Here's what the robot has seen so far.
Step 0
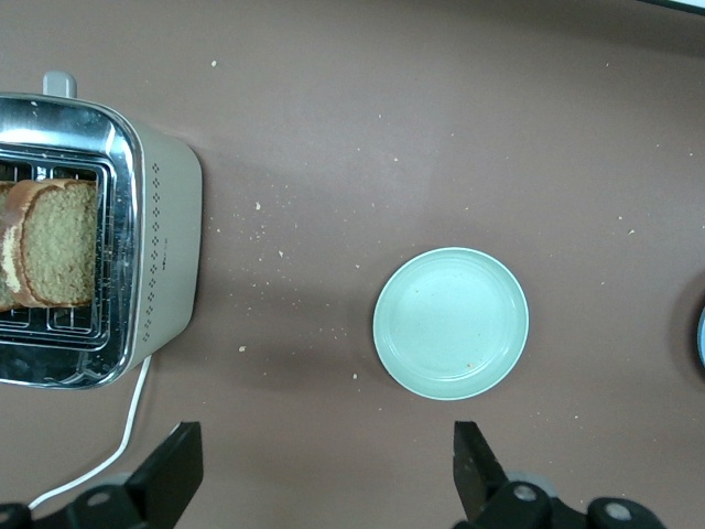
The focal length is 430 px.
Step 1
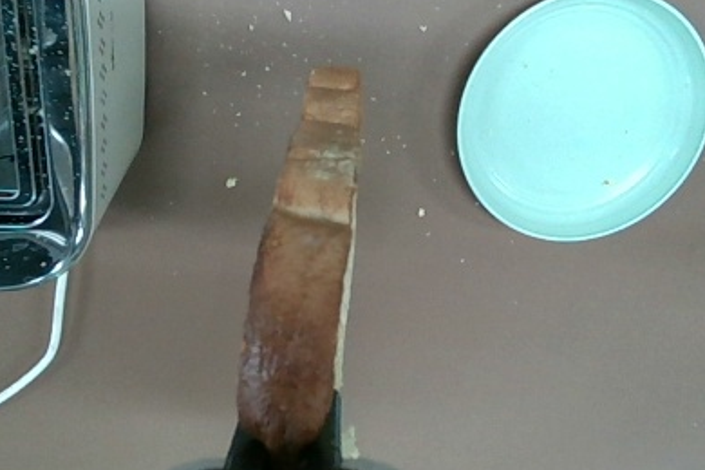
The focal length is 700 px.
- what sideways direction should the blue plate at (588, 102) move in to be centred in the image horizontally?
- Left
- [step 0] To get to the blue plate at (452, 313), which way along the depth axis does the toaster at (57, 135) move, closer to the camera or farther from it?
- Farther
